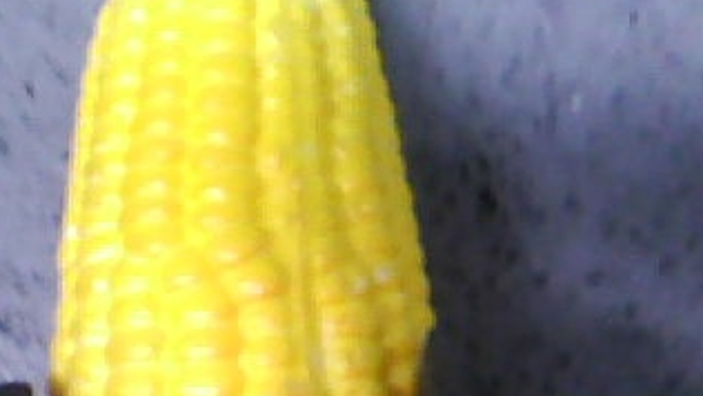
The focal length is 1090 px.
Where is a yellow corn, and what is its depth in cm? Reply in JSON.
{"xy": [243, 319], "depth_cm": 10.2}
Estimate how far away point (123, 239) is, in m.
0.112
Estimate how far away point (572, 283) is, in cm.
16.0
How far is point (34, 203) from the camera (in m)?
0.177
